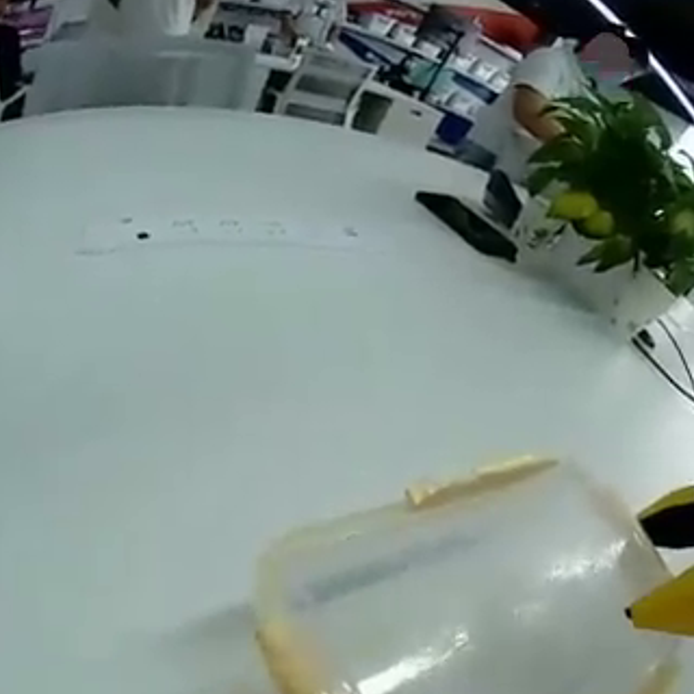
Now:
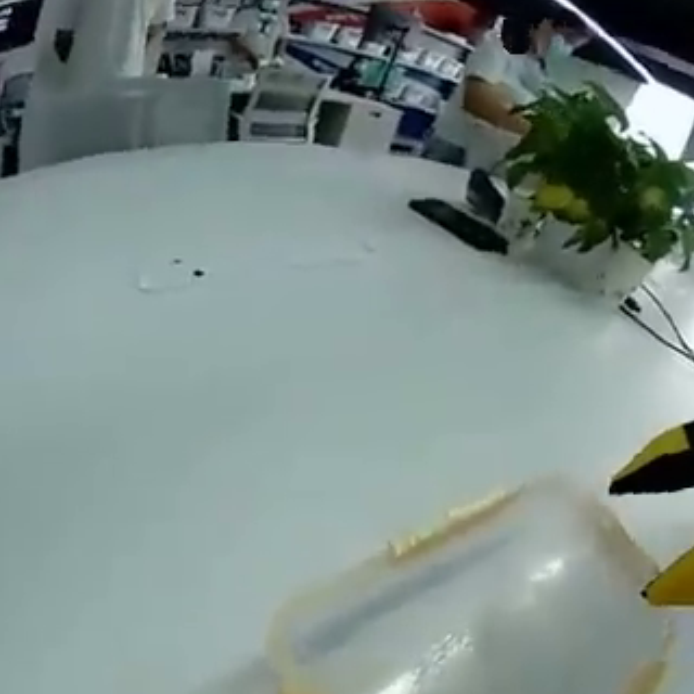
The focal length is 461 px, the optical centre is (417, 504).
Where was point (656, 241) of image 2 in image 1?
[682, 274]
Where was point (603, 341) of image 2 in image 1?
[612, 370]
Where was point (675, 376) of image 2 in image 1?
[683, 421]
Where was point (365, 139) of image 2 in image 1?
[399, 134]
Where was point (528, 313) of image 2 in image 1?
[525, 328]
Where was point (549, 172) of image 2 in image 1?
[575, 181]
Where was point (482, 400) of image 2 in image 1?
[442, 421]
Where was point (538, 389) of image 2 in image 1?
[518, 417]
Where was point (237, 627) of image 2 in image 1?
[59, 674]
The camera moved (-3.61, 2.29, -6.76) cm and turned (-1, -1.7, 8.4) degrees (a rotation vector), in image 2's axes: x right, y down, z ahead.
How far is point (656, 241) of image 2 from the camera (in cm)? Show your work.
Same point in image 1: (682, 274)
Lens distortion: too large to triangulate
Depth by eye ≈ 57.3 cm
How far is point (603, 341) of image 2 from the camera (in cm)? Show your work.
Same point in image 1: (612, 370)
Lens distortion: too large to triangulate
Depth by eye ≈ 55.0 cm
